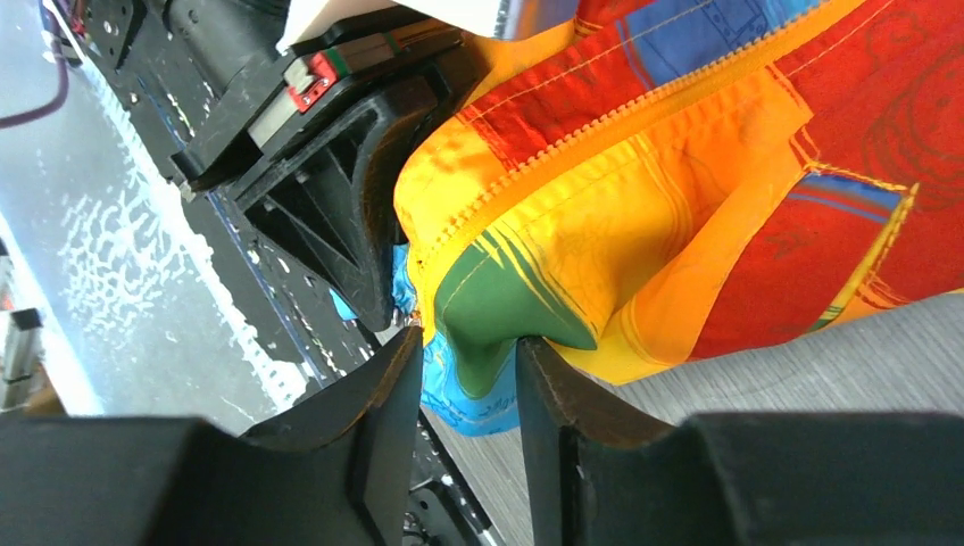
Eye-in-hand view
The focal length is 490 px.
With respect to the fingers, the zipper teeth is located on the right.
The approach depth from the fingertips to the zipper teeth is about 4 cm.
